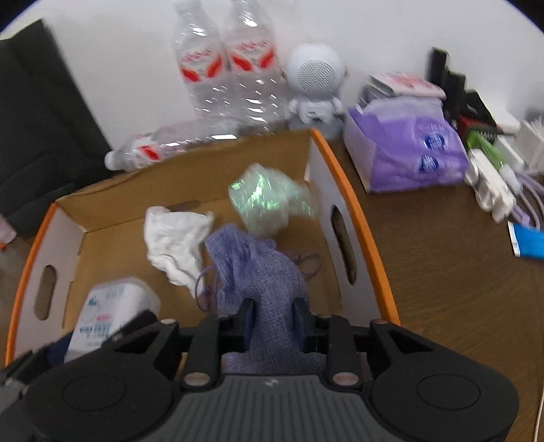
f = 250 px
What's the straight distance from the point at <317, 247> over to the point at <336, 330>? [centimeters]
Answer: approx. 14.4cm
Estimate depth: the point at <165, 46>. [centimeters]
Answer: approx. 24.3cm
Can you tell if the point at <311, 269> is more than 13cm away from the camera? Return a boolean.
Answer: true
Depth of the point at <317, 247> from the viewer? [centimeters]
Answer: approx. 22.5cm
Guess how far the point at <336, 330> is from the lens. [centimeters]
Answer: approx. 8.5cm
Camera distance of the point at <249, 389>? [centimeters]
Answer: approx. 5.3cm
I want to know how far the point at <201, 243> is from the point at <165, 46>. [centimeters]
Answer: approx. 28.4cm
